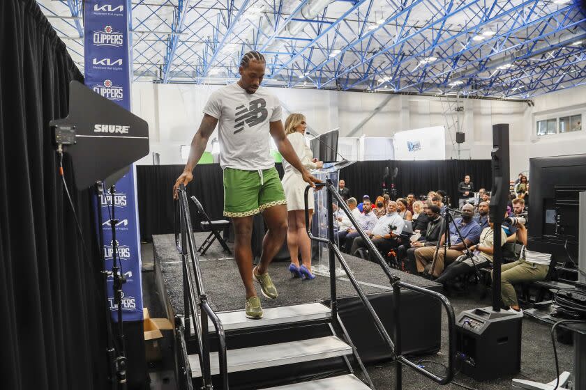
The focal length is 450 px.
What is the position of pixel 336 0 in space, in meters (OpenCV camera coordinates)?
(0.87, -3.88, 8.90)

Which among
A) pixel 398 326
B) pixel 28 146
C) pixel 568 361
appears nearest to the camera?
pixel 28 146

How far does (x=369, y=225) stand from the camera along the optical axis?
25.6 ft

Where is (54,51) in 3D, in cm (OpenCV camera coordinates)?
(-132, -80, 248)

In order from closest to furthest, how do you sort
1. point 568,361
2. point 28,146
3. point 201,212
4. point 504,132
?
point 28,146
point 504,132
point 568,361
point 201,212

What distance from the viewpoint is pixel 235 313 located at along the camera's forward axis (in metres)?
3.01

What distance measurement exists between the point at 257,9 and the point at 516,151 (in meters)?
14.1

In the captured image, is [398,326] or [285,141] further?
[285,141]

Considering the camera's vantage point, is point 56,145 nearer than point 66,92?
Yes

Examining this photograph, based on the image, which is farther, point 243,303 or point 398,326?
point 243,303

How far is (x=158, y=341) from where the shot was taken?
394 cm

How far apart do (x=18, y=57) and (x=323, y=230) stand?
3147mm

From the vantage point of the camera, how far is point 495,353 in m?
3.21

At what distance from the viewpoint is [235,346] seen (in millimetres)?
2904

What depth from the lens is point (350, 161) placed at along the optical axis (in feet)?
11.8

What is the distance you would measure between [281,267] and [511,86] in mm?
15241

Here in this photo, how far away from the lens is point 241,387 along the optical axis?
109 inches

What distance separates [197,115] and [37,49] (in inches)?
514

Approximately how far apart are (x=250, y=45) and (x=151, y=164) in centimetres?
504

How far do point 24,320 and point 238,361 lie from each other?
141 cm

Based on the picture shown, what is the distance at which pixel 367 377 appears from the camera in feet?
9.08

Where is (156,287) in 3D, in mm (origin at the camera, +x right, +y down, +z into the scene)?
(-2031, 1387, 6660)

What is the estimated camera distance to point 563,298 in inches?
94.7
